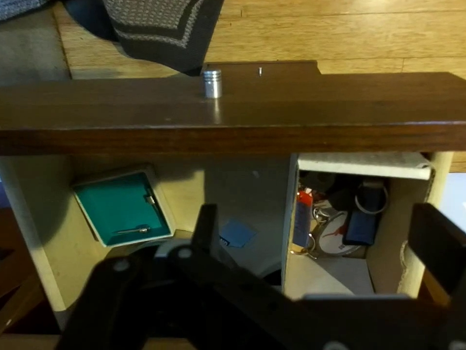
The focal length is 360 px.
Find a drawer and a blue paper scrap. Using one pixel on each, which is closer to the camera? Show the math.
Drawer: at (39, 262), depth ~ 28.2 cm
Blue paper scrap: at (238, 232), depth ~ 34.3 cm
Depths: 28.2 < 34.3
Closer to the camera: drawer
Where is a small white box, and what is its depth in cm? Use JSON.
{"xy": [363, 165], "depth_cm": 21.7}
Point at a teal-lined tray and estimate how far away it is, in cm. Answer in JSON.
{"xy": [124, 206], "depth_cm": 32.8}
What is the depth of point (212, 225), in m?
0.14
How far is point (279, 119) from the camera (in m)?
0.18
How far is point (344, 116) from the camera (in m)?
0.18
